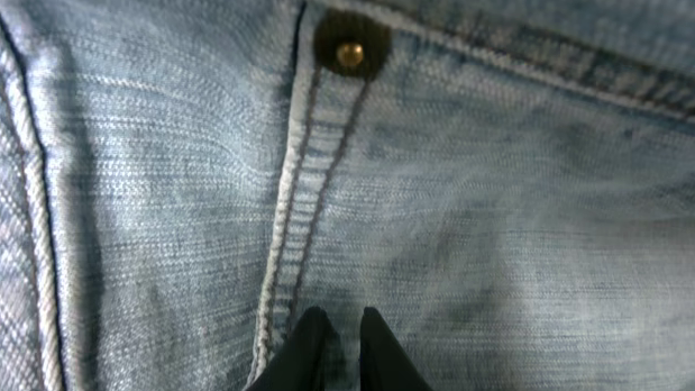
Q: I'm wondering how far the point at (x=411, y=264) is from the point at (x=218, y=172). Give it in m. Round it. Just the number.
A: 0.07
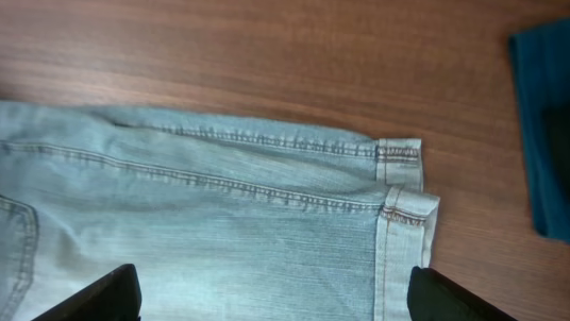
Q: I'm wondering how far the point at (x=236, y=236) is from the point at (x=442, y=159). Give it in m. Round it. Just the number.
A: 0.18
